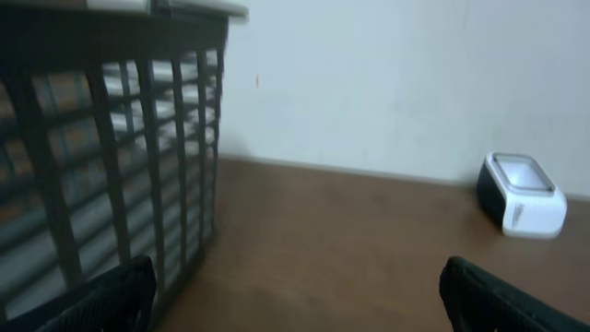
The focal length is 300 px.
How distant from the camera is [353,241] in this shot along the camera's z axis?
1.374 feet

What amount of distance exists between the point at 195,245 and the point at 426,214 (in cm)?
36.4

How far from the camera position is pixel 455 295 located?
0.286 ft

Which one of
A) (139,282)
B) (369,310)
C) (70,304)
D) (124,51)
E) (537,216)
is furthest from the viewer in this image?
(537,216)

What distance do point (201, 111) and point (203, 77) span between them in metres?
0.03

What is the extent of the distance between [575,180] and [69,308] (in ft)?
2.50

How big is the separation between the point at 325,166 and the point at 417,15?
321 mm

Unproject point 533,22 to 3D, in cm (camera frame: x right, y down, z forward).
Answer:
(38.1, -23.3, 47.8)

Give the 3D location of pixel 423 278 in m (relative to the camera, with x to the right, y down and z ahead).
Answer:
(0.153, 0.135, 0.361)

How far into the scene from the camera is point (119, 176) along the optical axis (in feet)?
0.58

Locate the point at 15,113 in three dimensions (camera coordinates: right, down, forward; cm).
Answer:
(-10.8, -2.0, 11.4)

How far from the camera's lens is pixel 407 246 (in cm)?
41.5

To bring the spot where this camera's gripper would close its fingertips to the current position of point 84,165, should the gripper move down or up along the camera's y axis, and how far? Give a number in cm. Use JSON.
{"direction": "up", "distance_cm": 3.4}

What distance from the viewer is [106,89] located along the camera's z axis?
15.5cm

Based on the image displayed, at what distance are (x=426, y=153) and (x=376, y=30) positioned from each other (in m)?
0.25

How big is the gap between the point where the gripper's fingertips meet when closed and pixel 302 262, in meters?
0.29

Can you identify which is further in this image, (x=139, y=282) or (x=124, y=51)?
(x=124, y=51)

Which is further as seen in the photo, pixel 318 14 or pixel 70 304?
pixel 318 14

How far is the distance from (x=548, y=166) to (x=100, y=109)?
2.317 ft

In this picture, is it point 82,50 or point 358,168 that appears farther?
point 358,168

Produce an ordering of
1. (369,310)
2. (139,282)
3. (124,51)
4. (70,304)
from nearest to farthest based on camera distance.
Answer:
(70,304) < (139,282) < (124,51) < (369,310)

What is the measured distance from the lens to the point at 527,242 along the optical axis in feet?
1.43

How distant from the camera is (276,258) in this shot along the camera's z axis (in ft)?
1.25

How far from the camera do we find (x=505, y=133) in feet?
1.80

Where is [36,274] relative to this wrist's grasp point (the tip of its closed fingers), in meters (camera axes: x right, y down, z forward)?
(-0.118, 0.015, 0.040)

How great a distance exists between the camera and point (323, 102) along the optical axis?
1.918ft

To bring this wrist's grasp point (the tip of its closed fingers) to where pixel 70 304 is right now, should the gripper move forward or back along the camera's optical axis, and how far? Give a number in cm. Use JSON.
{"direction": "back", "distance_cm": 3.1}
